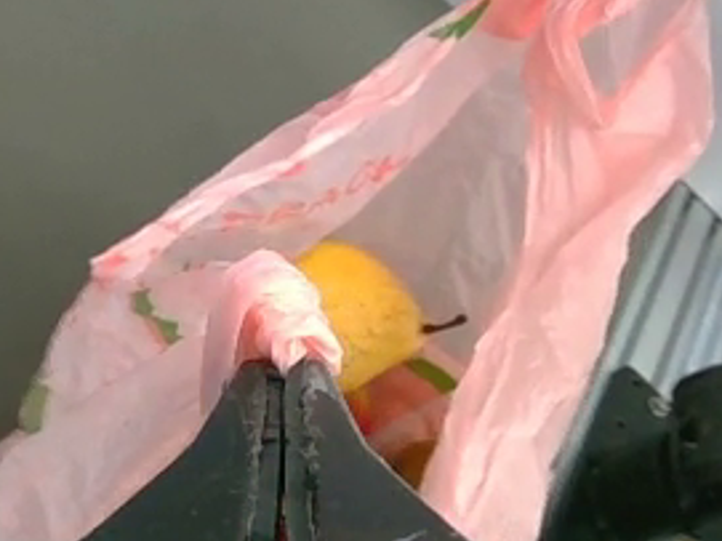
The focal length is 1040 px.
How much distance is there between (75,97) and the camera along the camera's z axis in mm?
564

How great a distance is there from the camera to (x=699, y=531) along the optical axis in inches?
22.46

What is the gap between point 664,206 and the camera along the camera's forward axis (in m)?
0.848

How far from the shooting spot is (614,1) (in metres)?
0.342

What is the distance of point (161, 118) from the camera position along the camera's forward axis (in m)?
0.591

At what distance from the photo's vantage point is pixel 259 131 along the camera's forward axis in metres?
0.632

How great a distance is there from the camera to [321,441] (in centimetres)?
11.3

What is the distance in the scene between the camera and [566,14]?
0.339 meters

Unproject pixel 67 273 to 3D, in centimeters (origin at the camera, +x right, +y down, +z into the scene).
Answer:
(-14.8, 0.1, 51.7)

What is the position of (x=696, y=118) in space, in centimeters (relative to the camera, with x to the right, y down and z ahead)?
(11.2, -5.1, 35.8)

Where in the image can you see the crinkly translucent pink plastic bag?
(331, 185)

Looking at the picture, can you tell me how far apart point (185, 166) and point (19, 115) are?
0.097 m
